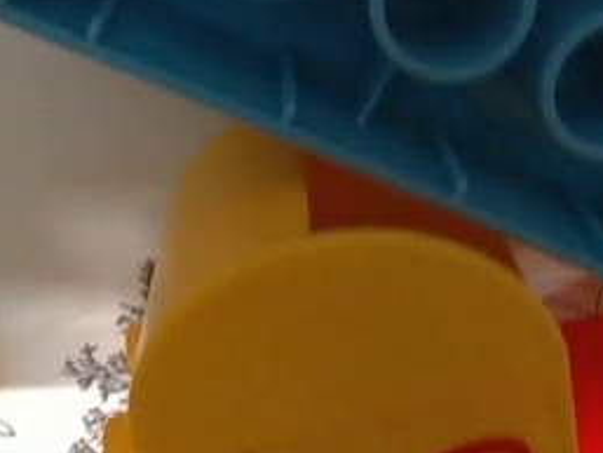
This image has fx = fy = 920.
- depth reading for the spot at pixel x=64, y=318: 11.0 cm.
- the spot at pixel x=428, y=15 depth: 7.5 cm.
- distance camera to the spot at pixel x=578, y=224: 8.1 cm.
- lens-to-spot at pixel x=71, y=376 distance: 11.4 cm.
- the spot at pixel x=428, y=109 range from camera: 7.7 cm.
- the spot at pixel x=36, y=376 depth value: 11.4 cm.
